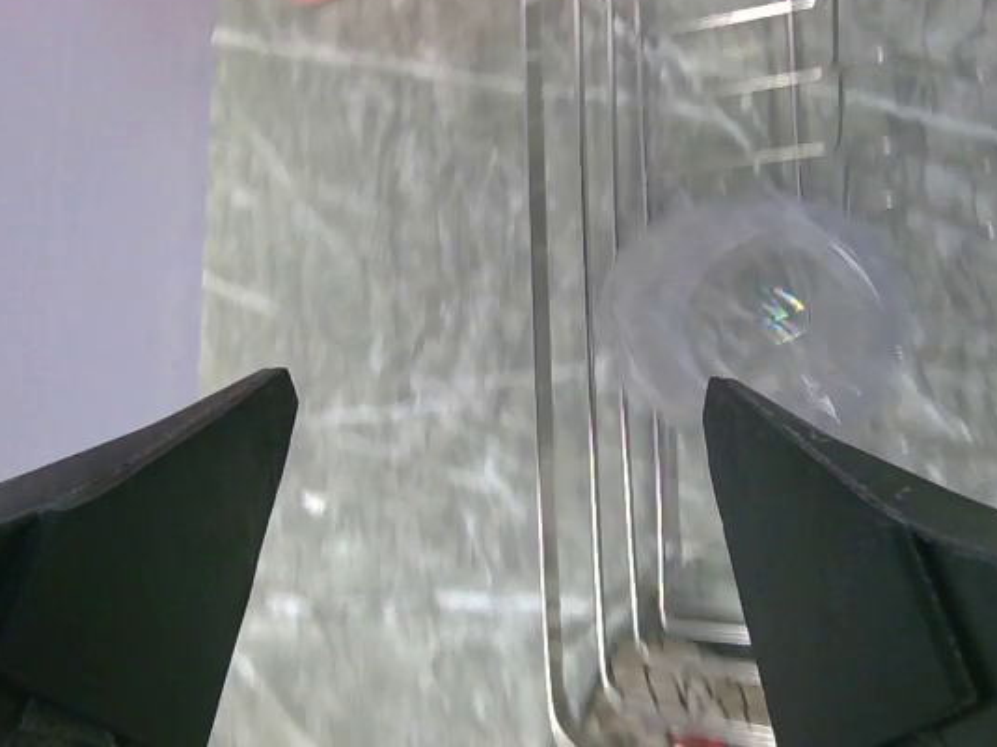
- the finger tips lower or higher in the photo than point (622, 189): Lower.
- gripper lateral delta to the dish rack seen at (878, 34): 15.1 centimeters right.
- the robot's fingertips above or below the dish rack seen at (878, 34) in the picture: Below.
